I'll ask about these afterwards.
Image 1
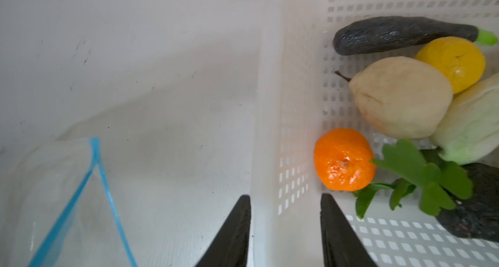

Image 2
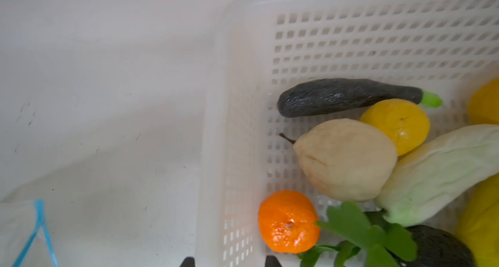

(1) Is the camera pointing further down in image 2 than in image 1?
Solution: no
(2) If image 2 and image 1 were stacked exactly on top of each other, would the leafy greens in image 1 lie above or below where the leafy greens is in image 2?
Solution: above
